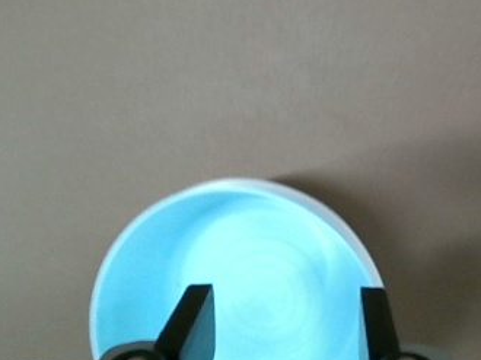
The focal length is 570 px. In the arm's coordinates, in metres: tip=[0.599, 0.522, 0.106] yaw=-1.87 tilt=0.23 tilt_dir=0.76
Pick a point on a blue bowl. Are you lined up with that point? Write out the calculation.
Blue bowl: at (284, 264)
Going straight down, the gripper lands at: (335, 252)
Gap right in the picture ≈ -0.023 m
Gap up in the picture ≈ -0.006 m
Picture right, in the arm's axes = (cos(yaw), sin(yaw)) = (cos(-1.87), sin(-1.87)) = (-0.295, -0.956)
Picture up, in the arm's axes = (-sin(yaw), cos(yaw)) = (0.956, -0.295)
Move = gap right * picture right + gap up * picture up = -0.023 * (-0.295, -0.956) + (-0.006) * (0.956, -0.295) = (0.001, 0.024) m
Goal = tip + move = (0.599, 0.522) + (0.001, 0.024) = (0.600, 0.546) m
Length of the move = sqrt(0.001^2 + 0.024^2) = 0.024 m
Lined up (within 0.02 m)? 0.024 >= 0.02, so no
